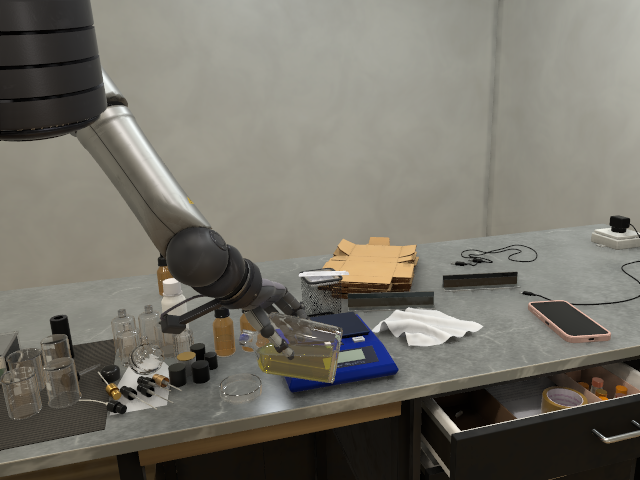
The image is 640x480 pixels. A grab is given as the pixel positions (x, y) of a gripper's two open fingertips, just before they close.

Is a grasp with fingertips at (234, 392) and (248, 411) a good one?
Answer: Yes

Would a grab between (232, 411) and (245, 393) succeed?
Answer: Yes

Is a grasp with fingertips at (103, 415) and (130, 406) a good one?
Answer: Yes

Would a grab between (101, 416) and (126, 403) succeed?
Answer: Yes

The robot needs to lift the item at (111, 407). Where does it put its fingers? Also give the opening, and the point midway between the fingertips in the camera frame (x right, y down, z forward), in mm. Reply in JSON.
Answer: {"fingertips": [[105, 417], [126, 403]], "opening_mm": 37, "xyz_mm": [-283, 235, 716]}

